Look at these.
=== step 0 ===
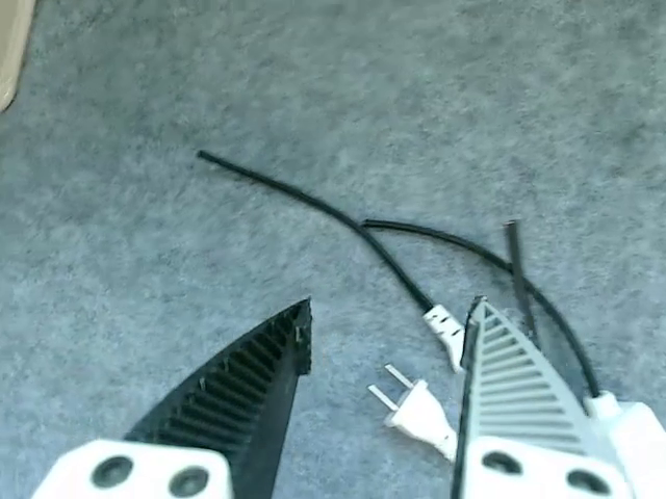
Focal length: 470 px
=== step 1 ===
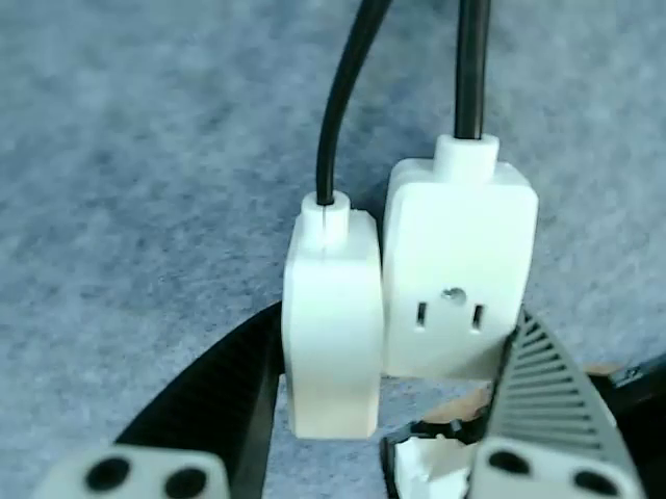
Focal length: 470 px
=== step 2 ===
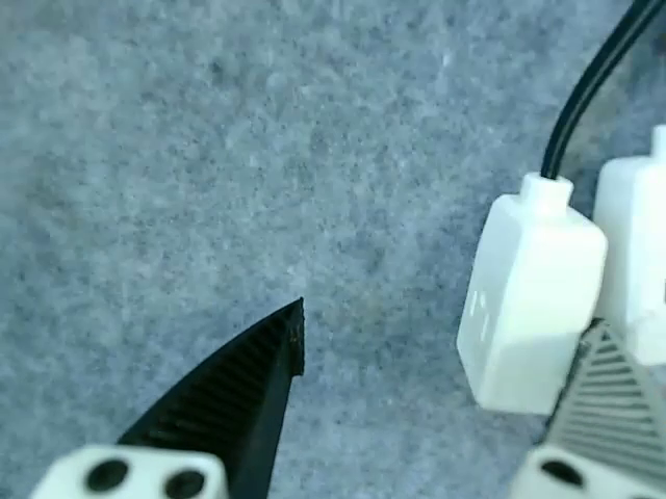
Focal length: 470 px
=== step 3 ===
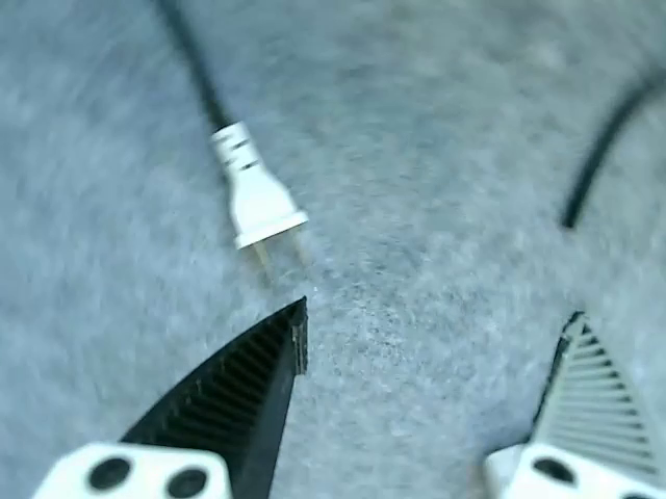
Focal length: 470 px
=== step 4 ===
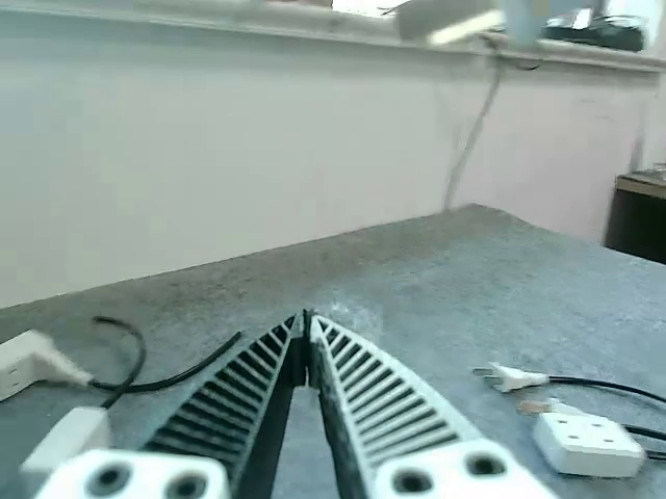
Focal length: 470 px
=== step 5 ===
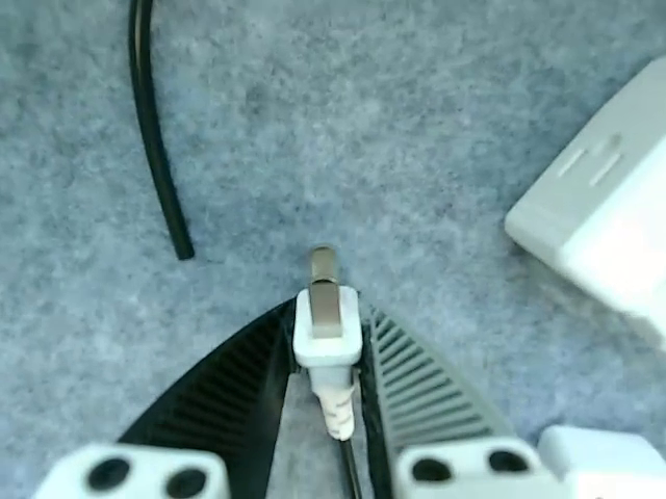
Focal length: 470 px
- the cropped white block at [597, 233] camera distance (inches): 3.2
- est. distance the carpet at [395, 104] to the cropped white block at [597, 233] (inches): 1.9
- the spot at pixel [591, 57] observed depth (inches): 3.9
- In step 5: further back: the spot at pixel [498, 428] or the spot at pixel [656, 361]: spot at pixel [656, 361]
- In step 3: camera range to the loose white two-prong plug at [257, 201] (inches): 6.2
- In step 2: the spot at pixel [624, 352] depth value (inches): 4.0
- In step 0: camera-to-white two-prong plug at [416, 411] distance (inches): 8.2
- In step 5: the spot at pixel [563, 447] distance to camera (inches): 4.8
